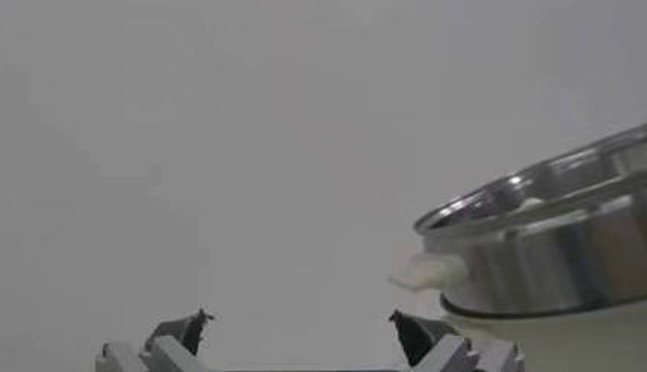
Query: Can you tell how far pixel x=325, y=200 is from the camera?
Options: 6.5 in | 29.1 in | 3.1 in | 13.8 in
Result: 29.1 in
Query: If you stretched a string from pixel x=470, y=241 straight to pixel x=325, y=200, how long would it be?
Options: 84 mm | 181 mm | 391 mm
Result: 391 mm
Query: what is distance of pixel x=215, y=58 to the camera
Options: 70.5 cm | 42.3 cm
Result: 70.5 cm
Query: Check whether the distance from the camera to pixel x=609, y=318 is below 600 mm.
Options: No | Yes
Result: Yes
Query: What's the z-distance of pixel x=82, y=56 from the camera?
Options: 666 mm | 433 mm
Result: 666 mm
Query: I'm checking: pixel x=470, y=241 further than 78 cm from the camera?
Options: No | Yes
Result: No
